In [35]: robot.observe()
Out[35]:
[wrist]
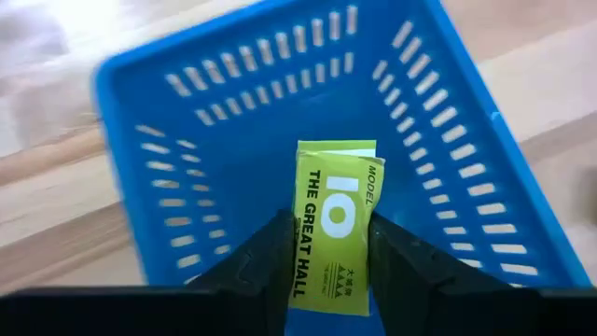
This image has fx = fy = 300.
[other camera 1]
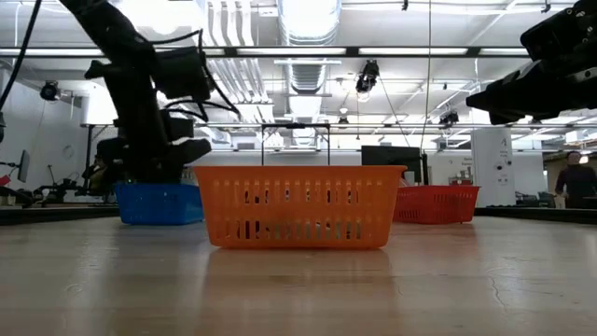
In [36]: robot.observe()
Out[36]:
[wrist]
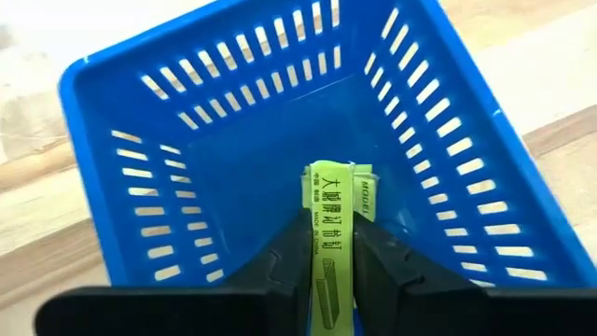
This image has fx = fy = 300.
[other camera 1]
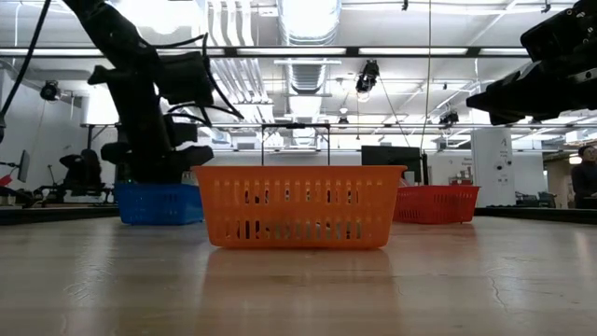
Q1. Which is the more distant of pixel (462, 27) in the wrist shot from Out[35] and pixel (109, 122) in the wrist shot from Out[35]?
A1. Pixel (462, 27) in the wrist shot from Out[35].

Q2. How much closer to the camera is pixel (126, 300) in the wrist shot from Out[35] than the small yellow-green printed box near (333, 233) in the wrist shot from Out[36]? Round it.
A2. 6 cm.

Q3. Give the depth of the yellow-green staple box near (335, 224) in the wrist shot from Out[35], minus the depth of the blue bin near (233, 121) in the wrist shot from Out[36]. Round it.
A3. -5 cm.

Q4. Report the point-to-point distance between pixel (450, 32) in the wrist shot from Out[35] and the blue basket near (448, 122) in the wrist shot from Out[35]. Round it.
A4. 3 cm.

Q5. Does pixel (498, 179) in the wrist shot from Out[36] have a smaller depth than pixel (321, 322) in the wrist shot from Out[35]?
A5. Yes.

